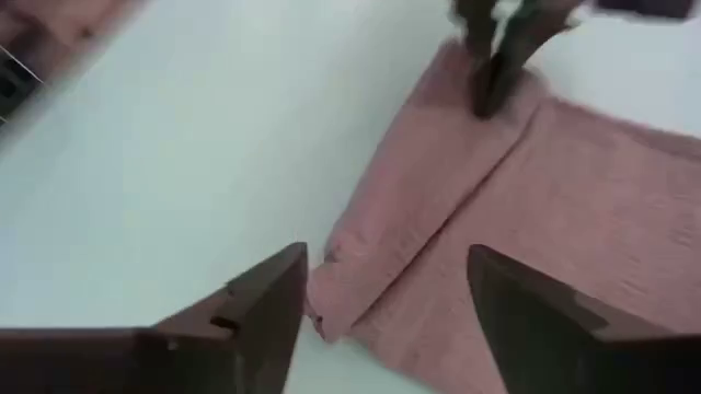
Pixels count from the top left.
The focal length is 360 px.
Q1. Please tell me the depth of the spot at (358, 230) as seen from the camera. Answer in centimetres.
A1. 25.4 cm.

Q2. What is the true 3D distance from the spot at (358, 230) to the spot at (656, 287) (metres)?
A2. Somewhere around 0.210 m.

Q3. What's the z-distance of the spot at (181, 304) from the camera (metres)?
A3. The camera is 0.257 m from the spot at (181, 304).

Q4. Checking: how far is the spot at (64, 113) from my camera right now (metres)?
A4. Roughly 0.345 m.

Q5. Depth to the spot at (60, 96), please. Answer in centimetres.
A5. That's 35.6 cm.

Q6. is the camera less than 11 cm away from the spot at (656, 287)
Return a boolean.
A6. false

